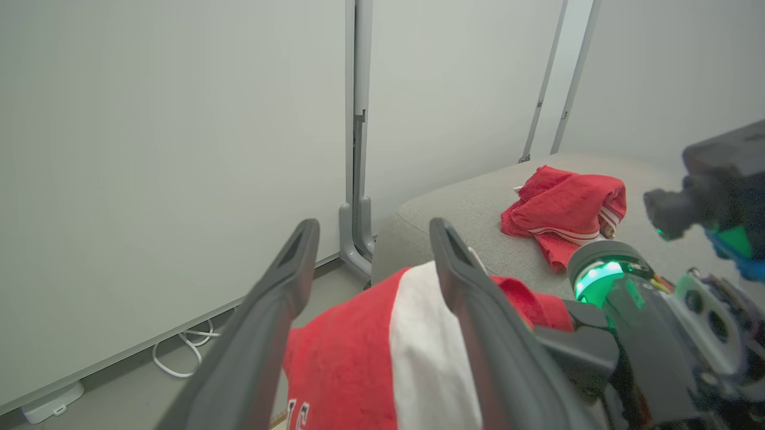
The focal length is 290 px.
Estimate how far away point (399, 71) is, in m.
0.800
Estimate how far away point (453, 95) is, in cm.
98.5
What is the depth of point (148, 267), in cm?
55.3
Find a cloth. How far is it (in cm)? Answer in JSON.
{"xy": [569, 208], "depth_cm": 43.2}
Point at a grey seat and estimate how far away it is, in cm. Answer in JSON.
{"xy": [471, 202], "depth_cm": 61.6}
